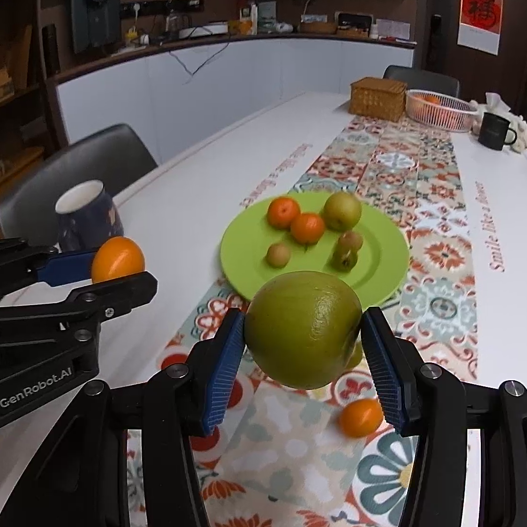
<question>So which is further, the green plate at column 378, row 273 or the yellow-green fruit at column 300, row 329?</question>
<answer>The green plate</answer>
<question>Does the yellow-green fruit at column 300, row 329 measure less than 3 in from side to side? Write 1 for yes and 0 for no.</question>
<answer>1</answer>
